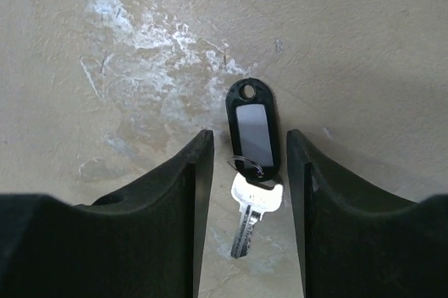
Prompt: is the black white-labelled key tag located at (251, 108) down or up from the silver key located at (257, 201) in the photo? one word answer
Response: up

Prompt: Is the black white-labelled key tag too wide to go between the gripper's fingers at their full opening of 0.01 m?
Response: yes

